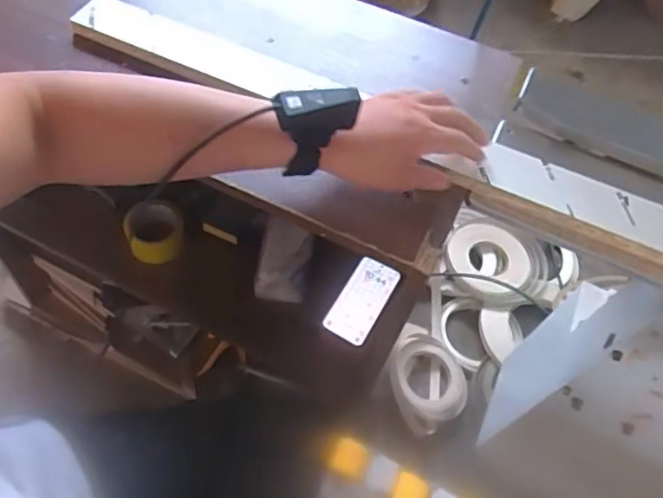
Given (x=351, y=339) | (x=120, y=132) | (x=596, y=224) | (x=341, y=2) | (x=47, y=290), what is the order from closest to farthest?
1. (x=120, y=132)
2. (x=596, y=224)
3. (x=341, y=2)
4. (x=351, y=339)
5. (x=47, y=290)

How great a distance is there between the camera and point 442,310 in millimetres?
1558

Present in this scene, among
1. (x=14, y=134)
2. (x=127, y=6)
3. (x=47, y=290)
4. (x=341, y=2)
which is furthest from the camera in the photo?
(x=47, y=290)

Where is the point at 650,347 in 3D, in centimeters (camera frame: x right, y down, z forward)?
(35.8, 11.1, 68.8)

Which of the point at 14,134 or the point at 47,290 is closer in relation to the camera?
the point at 14,134

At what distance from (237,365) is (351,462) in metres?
0.870

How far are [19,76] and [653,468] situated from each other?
0.933m

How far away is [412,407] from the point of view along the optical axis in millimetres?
1426

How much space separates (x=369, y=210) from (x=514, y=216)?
15.1cm

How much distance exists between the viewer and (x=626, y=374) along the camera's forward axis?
753mm

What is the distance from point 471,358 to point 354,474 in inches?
42.80

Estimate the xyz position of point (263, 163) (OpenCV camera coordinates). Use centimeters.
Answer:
(-6.3, -7.9, 52.6)

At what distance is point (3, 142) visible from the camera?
388mm

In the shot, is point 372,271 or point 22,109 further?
point 372,271

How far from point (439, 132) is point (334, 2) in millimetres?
307

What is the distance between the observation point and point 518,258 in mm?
1611

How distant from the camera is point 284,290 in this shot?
3.167 ft

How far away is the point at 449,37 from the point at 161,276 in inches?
23.82

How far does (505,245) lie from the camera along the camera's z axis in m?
1.614

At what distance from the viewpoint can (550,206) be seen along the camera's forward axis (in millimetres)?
597

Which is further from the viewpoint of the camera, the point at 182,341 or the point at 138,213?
the point at 182,341

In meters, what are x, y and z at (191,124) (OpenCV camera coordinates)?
(-0.117, -0.104, 0.470)

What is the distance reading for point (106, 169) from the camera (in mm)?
474
